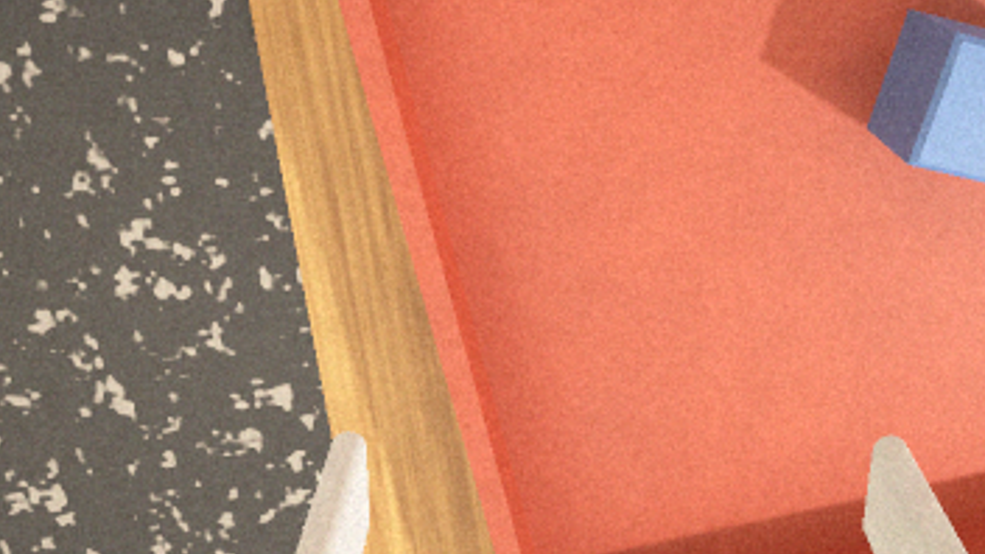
horizontal and vertical gripper correction for the tray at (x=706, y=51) (inches) = 1.1 to the right, then 0.9 up
forward reach from fingertips to the cube (inches) = 3.9
the cube lateral offset from the gripper axis (inches) = 3.0 to the right
